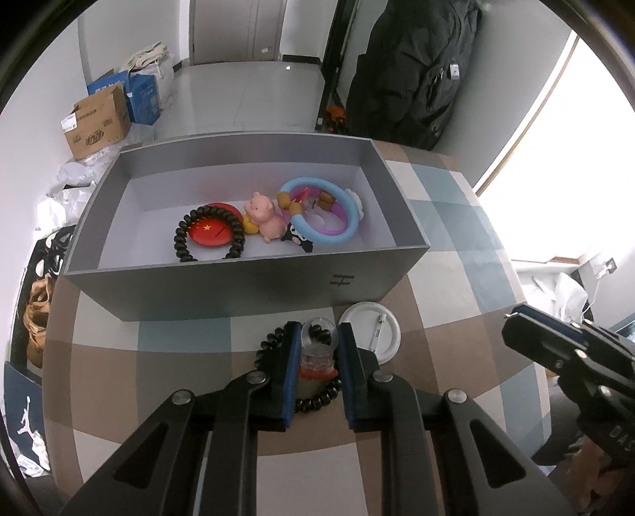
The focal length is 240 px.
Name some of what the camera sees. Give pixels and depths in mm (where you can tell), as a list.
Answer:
- black spiral hair tie (318, 399)
- grey box (246, 290): 112 mm
- pink pig (266, 216): 159 mm
- black coat (413, 68)
- blue ring (322, 214)
- white round badge (371, 332): 149 mm

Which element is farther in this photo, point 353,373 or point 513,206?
point 513,206

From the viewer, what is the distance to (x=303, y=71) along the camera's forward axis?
1.54 metres

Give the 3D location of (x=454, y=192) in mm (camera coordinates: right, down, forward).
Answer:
(164, -93, 247)

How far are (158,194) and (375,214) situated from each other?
0.531 ft

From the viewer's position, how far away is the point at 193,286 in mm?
99

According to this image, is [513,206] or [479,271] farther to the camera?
[513,206]

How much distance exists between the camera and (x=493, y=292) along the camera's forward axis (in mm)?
185

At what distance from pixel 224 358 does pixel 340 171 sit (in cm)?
15.2

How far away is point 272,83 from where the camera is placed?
1291 mm

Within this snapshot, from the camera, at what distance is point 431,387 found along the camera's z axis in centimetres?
13.7

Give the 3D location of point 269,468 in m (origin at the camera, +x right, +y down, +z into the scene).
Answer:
(-0.026, 0.108, 0.100)

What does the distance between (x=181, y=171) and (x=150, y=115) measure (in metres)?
1.24

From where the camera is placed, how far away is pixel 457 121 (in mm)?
363

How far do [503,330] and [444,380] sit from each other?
0.06 metres

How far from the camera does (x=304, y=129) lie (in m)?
1.01

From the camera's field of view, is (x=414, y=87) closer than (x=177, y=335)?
No

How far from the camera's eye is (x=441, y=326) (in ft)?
0.53
